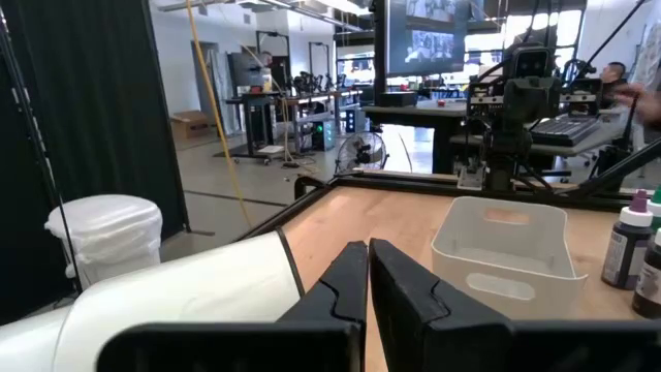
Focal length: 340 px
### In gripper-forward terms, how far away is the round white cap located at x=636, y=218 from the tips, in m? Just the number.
0.24

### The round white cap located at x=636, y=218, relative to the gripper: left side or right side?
right

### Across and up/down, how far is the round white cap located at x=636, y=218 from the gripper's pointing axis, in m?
0.33 to the right / 0.10 down

